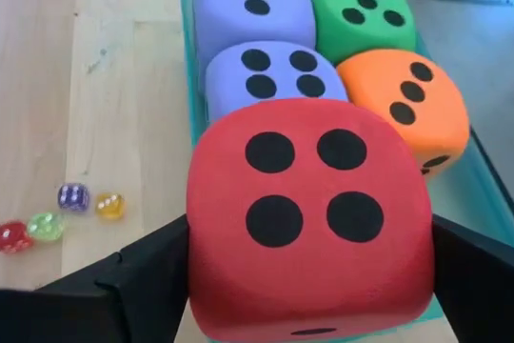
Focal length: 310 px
[request] Does the right side of the frame lie nearer to the green die near column 361, row 23 than the left side does?
[reply] Yes
[request] Would a person facing the camera need to reach to their left to get the green die near column 361, row 23?
[reply] Yes
[request] Taking x to grow rightward, would the offset dx = x_centre - x_object for the orange die near column 408, row 90 be negative or positive?
[reply] Negative
[request] Swiping the orange die near column 408, row 90 toward the gripper: left or right, from the camera's view?
[reply] Left
